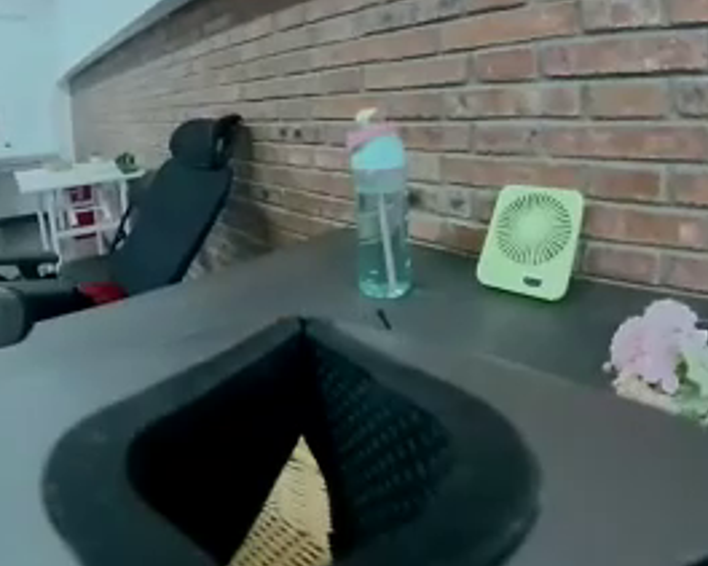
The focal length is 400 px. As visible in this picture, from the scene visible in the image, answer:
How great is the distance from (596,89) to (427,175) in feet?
1.110

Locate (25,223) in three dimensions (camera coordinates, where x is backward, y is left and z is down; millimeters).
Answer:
(-3475, 3381, -357)

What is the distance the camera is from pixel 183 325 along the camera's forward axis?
0.560m

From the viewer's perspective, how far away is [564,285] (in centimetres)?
55.1

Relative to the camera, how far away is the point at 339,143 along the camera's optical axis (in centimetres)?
87.4

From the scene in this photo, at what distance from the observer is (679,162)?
461mm

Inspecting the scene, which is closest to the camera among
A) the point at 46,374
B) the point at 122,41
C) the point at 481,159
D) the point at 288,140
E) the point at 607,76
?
the point at 46,374

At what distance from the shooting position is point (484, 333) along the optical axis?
0.523 meters

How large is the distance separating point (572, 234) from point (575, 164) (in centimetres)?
10.6

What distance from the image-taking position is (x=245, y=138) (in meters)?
1.132

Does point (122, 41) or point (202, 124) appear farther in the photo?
point (122, 41)

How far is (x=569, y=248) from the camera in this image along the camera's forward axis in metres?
0.558

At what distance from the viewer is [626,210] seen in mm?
538

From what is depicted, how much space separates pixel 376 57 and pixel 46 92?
4.164 meters

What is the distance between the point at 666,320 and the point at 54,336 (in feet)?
2.323

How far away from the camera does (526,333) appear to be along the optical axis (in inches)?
20.10

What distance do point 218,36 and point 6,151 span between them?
142.58 inches

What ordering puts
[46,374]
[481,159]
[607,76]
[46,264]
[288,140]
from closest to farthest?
1. [46,374]
2. [607,76]
3. [481,159]
4. [288,140]
5. [46,264]

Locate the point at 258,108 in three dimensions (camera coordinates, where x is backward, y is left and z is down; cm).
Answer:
(-104.0, 26.9, -47.9)

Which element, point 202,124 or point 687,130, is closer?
point 687,130

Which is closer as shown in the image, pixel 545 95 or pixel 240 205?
pixel 545 95

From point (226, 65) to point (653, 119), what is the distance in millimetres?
1128

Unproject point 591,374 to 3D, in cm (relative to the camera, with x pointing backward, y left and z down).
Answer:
(-42.6, -24.8, 10.9)
